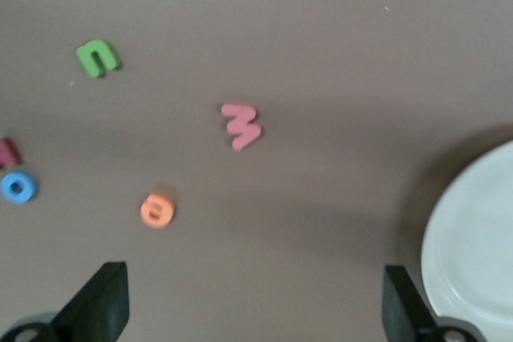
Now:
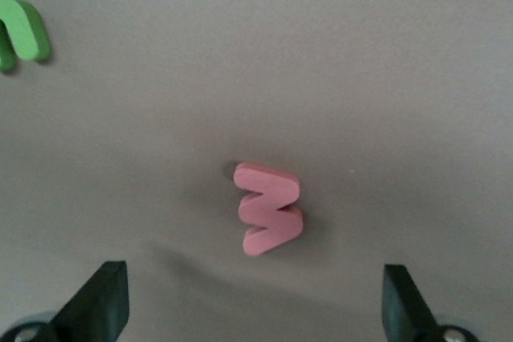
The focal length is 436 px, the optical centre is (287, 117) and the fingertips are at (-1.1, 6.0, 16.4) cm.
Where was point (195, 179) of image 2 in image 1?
[202, 115]
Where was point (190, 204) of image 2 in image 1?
[199, 129]
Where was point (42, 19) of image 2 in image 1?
[116, 48]
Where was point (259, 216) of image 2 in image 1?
[237, 129]
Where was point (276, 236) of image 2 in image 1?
[247, 138]
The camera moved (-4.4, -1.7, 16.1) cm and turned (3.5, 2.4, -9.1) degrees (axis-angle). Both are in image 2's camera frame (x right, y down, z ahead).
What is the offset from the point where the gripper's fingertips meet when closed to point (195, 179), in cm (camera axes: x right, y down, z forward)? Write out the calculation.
Same point in image 1: (202, 115)
Lens distortion: small
Corrected for the turn = (202, 115) rotated by (-3.5, -2.4, 9.1) degrees = (182, 127)
Disparity in y = 127 - 179 = -52 px
Pixels from centre = 127 - 117 = 10 px
Depth = (focal length * move down - pixels from centre * move ahead) / disparity = (436 * (-1.7) - 10 * 16.1) / (-52) = (-741.2 - 161) / (-52) = -902.2 / (-52) = 17.4 cm
Right of the camera = (x - centre x) * depth / focal length = (195 - 287) * 17.4 / 436 = -3.7 cm
Down from the camera = (y - centre y) * depth / focal length = (179 - 117) * 17.4 / 436 = 2.5 cm
Offset = (right, down, depth) - fingertips = (-3.7, 2.5, 17.4) - (-1.1, 6.0, 16.4) = (-2.6, -3.5, 1.0) cm
Between the fingers? no
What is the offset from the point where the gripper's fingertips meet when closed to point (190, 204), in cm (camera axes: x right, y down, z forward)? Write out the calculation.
Same point in image 1: (199, 129)
Lens distortion: small
Corrected for the turn = (199, 129) rotated by (-3.5, -2.4, 9.1) degrees = (177, 140)
Disparity in y = 140 - 204 = -64 px
Pixels from centre = 140 - 117 = 23 px
Depth = (focal length * move down - pixels from centre * move ahead) / disparity = (436 * (-1.7) - 23 * 16.1) / (-64) = (-741.2 - 370.3) / (-64) = -1111.5 / (-64) = 17.4 cm
Right of the camera = (x - centre x) * depth / focal length = (190 - 287) * 17.4 / 436 = -3.9 cm
Down from the camera = (y - centre y) * depth / focal length = (204 - 117) * 17.4 / 436 = 3.5 cm
Offset = (right, down, depth) - fingertips = (-3.9, 3.5, 17.4) - (-1.1, 6.0, 16.4) = (-2.8, -2.5, 1.0) cm
Between the fingers? no
